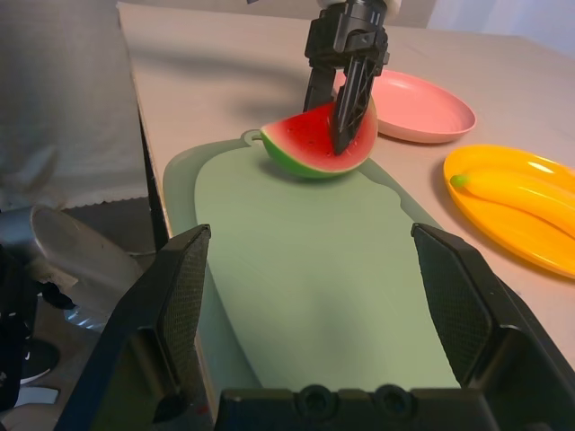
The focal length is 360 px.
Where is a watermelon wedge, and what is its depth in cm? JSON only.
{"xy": [296, 141], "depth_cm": 30.4}
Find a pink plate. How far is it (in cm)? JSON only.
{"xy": [420, 112], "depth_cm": 47.0}
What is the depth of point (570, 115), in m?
0.547
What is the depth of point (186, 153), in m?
0.337
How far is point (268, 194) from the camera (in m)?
0.310
